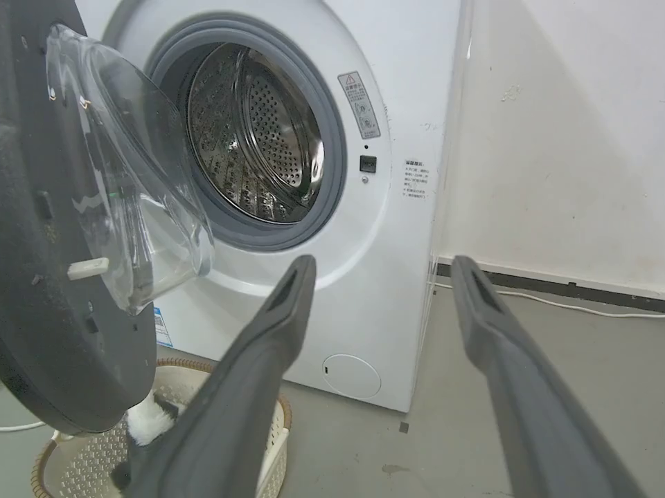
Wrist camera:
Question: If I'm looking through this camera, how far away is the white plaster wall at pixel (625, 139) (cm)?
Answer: 70.3 cm

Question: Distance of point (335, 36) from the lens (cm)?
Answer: 38.8 cm

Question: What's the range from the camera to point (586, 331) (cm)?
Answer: 80.3 cm

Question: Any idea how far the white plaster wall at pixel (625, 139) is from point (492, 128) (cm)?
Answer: 30.4 cm

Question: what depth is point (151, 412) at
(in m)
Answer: 0.523 m

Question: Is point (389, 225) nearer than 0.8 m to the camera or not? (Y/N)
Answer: Y

